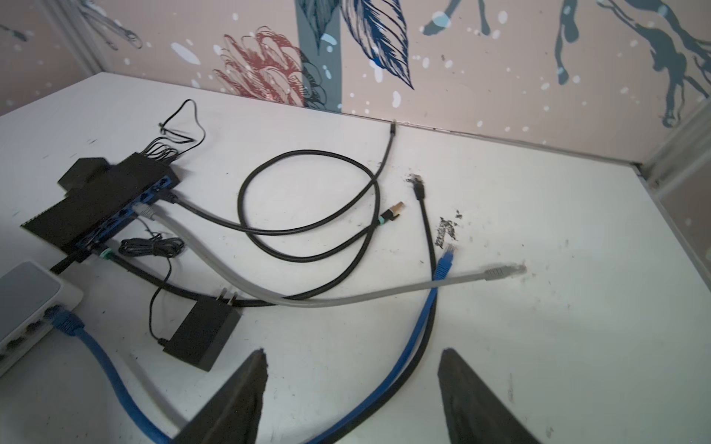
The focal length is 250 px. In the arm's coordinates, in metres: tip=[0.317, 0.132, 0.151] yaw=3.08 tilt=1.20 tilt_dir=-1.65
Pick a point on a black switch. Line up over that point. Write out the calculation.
Black switch: pixel (111, 207)
Where the gripper would land: (345, 412)
Offset right in the picture ≈ -0.282 m
Offset up in the picture ≈ 0.185 m
Picture right, in the arm's axes = (cos(yaw), sin(yaw)) = (cos(3.08), sin(3.08)) = (-0.998, 0.062)
Picture up, in the arm's axes = (-sin(yaw), cos(yaw)) = (-0.062, -0.998)
Move = offset right × picture right + offset up × picture up = -0.282 × (-0.998, 0.062) + 0.185 × (-0.062, -0.998) = (0.270, -0.202) m
New position = tip + move = (0.317, 0.132) + (0.270, -0.202) = (0.587, -0.070) m
Length of the move = √(0.270² + (-0.202)²) = 0.337 m
Already lined up (within 0.02 m)? 0.337 ≥ 0.02, so no
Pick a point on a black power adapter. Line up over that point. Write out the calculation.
Black power adapter: pixel (203, 334)
Where the gripper would land: (345, 412)
Offset right in the picture ≈ -0.122 m
Offset up in the picture ≈ 0.049 m
Picture right, in the arm's axes = (cos(yaw), sin(yaw)) = (cos(3.08), sin(3.08)) = (-0.998, 0.062)
Picture up, in the arm's axes = (-sin(yaw), cos(yaw)) = (-0.062, -0.998)
Move = offset right × picture right + offset up × picture up = -0.122 × (-0.998, 0.062) + 0.049 × (-0.062, -0.998) = (0.119, -0.056) m
New position = tip + move = (0.317, 0.132) + (0.119, -0.056) = (0.436, 0.076) m
Length of the move = √(0.119² + (-0.056)²) = 0.132 m
Already lined up (within 0.02 m)? 0.132 ≥ 0.02, so no
